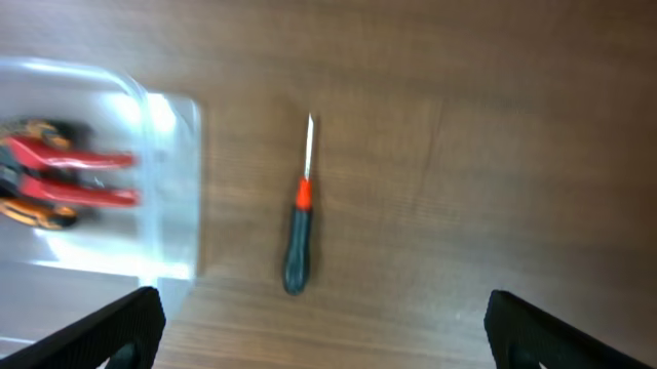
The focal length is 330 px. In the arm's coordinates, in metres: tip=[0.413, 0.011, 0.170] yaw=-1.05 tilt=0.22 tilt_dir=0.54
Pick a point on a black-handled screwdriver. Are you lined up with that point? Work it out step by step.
Black-handled screwdriver: at (298, 255)
Going straight down, the gripper lands at: (327, 180)
Error right in the image ≈ -0.024 m
Error up in the image ≈ -0.059 m
Image right, in the arm's axes = (cos(yaw), sin(yaw)) = (cos(-1.05), sin(-1.05)) = (0.498, -0.867)
Image up, in the arm's axes = (-sin(yaw), cos(yaw)) = (0.867, 0.498)
Move = error right · image right + error up · image up = -0.024 · (0.498, -0.867) + (-0.059) · (0.867, 0.498) = (-0.063, -0.009) m
Target = tip + move = (0.413, 0.011) + (-0.063, -0.009) = (0.350, 0.002) m
Distance to move = √((-0.063)² + (-0.009)²) = 0.064 m
Lined up (within 0.02 m)? 0.064 ≥ 0.02, so no
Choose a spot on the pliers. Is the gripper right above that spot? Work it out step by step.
Pliers: at (39, 159)
Going straight down, the gripper lands at: (327, 180)
Error right in the image ≈ -0.215 m
Error up in the image ≈ 0.021 m
Image right, in the arm's axes = (cos(yaw), sin(yaw)) = (cos(-1.05), sin(-1.05)) = (0.498, -0.867)
Image up, in the arm's axes = (-sin(yaw), cos(yaw)) = (0.867, 0.498)
Move = error right · image right + error up · image up = -0.215 · (0.498, -0.867) + 0.021 · (0.867, 0.498) = (-0.089, 0.197) m
Target = tip + move = (0.413, 0.011) + (-0.089, 0.197) = (0.324, 0.208) m
Distance to move = √((-0.089)² + 0.197²) = 0.216 m
Lined up (within 0.02 m)? 0.216 ≥ 0.02, so no
